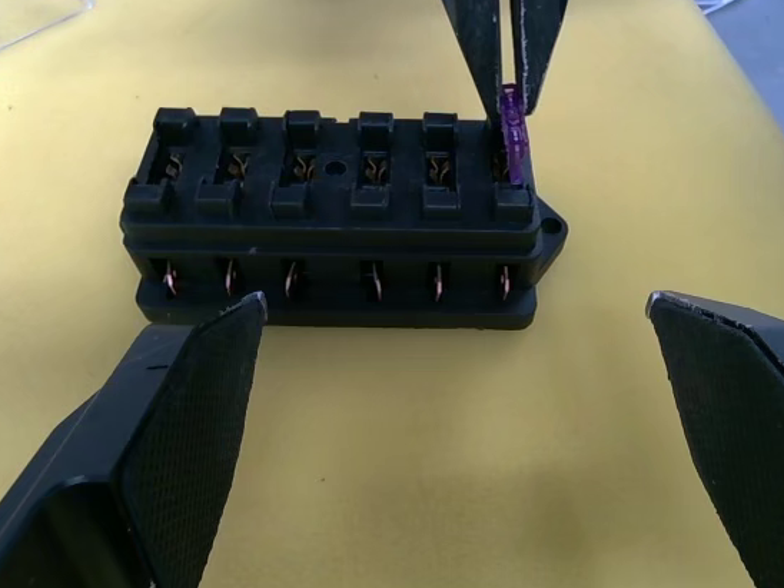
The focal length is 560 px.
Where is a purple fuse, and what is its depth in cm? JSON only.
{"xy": [511, 99], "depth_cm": 11.8}
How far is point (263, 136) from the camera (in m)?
0.134
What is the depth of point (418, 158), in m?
0.128
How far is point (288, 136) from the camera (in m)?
0.132
